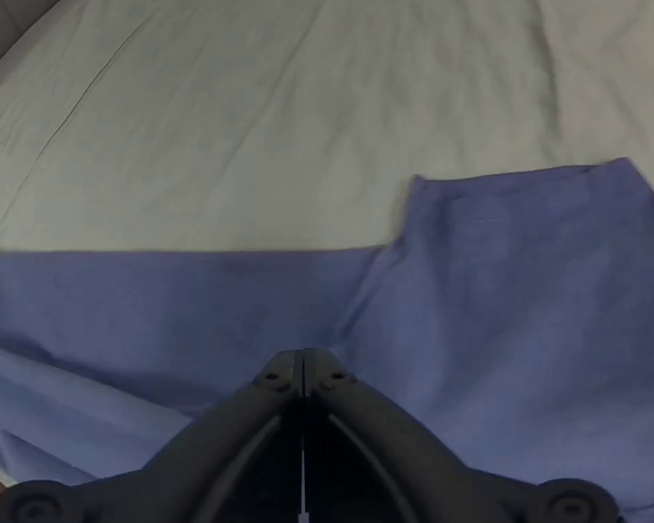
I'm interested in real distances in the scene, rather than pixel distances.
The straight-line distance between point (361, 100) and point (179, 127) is 154 millimetres.
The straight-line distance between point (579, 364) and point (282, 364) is 150 millimetres.
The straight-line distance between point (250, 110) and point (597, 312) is 275 millimetres.
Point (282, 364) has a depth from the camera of 104 millimetres.
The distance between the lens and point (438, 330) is 182 millimetres.
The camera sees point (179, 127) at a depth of 294 millimetres.
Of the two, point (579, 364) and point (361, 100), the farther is point (361, 100).
